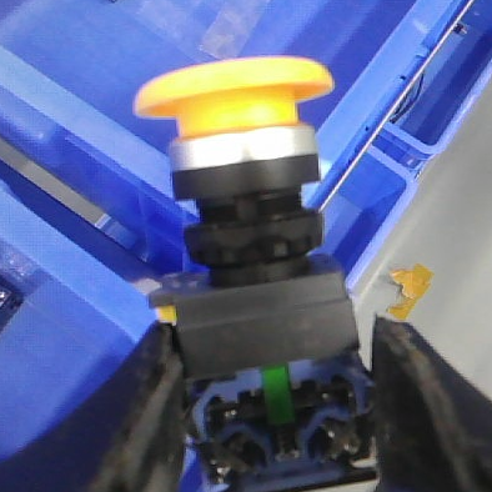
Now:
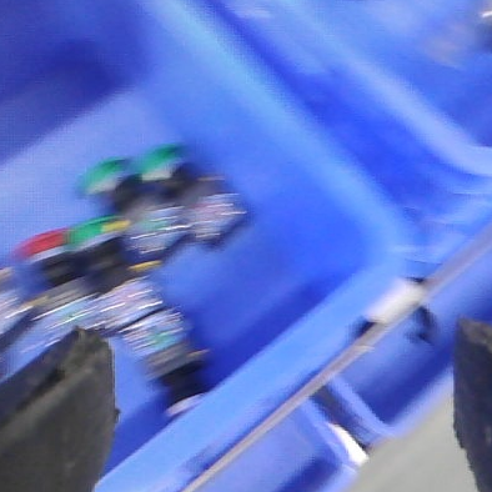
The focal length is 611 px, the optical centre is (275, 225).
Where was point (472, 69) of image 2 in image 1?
hidden
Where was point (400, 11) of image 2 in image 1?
[156, 8]
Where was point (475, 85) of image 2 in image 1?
hidden
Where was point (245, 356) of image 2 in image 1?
hidden
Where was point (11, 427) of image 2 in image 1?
on the gripper
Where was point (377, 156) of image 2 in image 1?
[136, 219]
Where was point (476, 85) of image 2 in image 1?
hidden
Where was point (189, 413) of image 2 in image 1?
out of view
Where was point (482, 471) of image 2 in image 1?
on the gripper
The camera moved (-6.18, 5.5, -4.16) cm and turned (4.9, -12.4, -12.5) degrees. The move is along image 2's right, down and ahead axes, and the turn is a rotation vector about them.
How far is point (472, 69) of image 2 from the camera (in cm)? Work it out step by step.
Match in image 1: hidden, so can't triangulate
Depth by eye ≈ 51.3 cm
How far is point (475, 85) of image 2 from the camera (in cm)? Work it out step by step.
Match in image 1: hidden, so can't triangulate
Depth by eye ≈ 50.7 cm
